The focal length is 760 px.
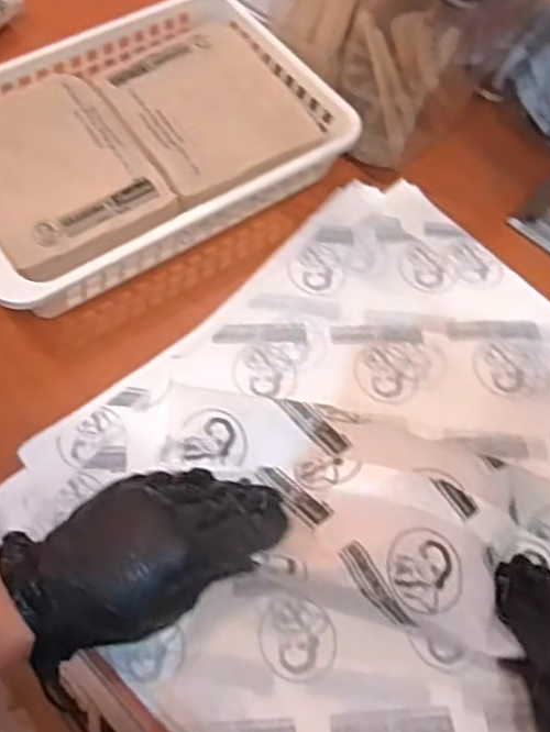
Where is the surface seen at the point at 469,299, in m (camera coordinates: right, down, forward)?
(0.131, -0.049, 0.547)

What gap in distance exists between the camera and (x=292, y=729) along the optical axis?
402 millimetres

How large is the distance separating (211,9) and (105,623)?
0.480 meters

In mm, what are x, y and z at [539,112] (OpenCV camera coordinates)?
(212, -211, 637)

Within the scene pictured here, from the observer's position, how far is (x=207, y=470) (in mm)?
450

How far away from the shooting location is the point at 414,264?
1.813 ft

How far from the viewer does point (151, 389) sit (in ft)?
1.541

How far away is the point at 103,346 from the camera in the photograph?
50.4 centimetres

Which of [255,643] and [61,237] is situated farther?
[61,237]

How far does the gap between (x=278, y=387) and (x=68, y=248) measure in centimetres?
16.5

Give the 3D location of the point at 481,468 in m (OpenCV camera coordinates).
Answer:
(0.113, 0.056, 0.460)

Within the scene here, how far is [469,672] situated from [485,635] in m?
0.025

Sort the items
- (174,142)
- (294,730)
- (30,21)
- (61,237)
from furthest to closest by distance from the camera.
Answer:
1. (30,21)
2. (174,142)
3. (61,237)
4. (294,730)

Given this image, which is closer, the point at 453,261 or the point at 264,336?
the point at 264,336

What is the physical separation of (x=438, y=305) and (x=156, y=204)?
0.206 metres

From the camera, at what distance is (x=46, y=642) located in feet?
1.161

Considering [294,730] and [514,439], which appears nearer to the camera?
[294,730]

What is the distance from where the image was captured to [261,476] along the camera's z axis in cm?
45.6

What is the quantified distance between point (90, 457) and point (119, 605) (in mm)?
106

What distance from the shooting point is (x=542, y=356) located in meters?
0.534

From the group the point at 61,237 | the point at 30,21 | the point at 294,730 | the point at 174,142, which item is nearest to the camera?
the point at 294,730

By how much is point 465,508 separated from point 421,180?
0.290 meters

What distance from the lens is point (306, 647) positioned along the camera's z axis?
422mm
